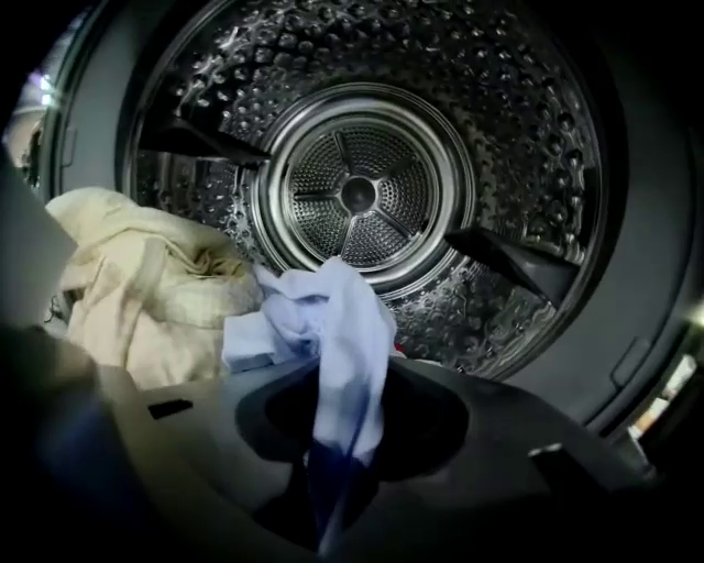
So how far away from us is the surface at 317,146 in this picture (millimetres)? Just the number.
Answer: 370
Please tell me the depth of the surface at 427,253 as seen from the camera. Measure in millimetres. Just the number.
Answer: 430
Tell me how far it is between the surface at 317,146 and the surface at 394,198. Measure in millimetres. Just the number.
Answer: 248
